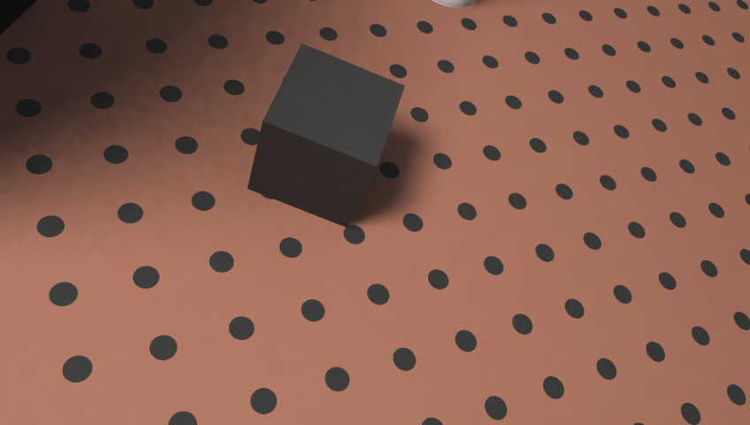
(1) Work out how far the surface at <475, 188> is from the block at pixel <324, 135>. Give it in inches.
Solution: 4.2 inches
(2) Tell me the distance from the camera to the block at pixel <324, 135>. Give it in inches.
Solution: 11.3 inches
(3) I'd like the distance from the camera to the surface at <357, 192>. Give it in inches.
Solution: 11.9 inches
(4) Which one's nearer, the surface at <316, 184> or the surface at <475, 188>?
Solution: the surface at <316, 184>
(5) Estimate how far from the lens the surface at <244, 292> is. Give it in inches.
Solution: 11.6 inches
